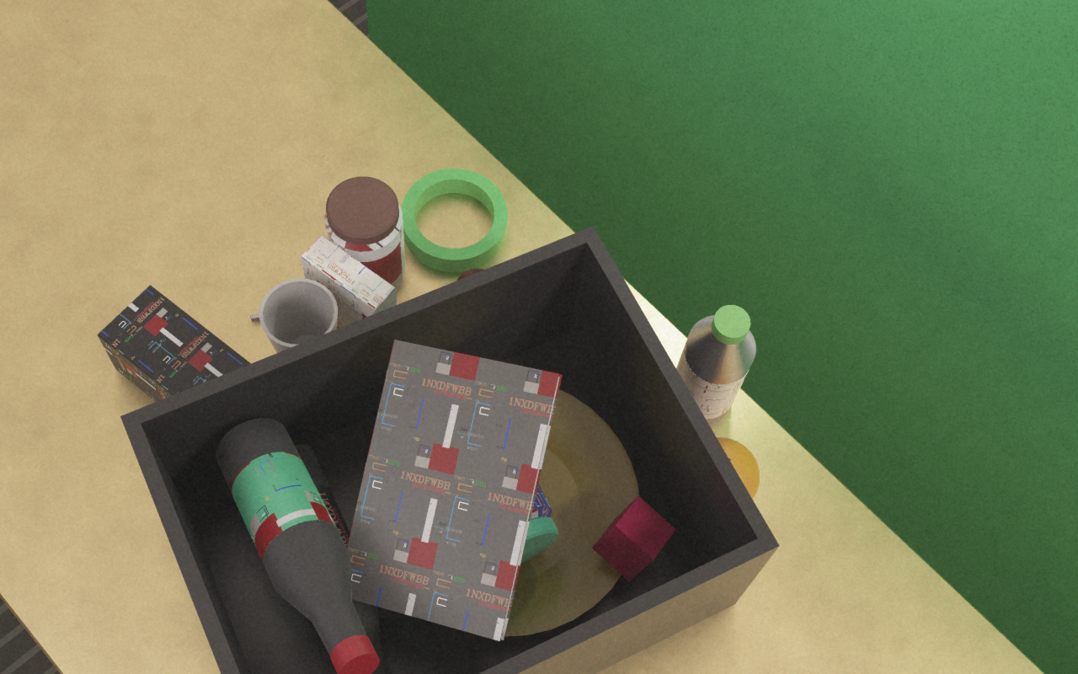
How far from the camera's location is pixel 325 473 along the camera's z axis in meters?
1.157

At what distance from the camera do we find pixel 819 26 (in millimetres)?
1251

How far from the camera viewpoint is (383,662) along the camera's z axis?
1050 millimetres

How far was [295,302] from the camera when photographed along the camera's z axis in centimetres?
116.6

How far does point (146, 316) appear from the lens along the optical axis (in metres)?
1.136

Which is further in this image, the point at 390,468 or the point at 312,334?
the point at 312,334

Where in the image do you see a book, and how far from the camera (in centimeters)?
(450, 487), 99.1 centimeters

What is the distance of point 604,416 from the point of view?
1197 millimetres

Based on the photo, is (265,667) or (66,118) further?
(66,118)

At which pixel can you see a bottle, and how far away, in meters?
(296, 537), 0.971 meters

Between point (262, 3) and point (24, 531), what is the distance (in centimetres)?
59.1

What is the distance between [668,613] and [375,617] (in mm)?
237

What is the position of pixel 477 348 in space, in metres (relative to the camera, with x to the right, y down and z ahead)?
(-0.054, 0.010, 1.163)

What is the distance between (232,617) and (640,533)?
0.345 meters

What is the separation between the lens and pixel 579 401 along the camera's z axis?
1.168m

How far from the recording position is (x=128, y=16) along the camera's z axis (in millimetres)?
1362

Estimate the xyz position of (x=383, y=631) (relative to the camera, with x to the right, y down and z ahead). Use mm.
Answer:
(-129, 244, 1100)

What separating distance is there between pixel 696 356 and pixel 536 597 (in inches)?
9.44

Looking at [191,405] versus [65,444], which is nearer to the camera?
[191,405]
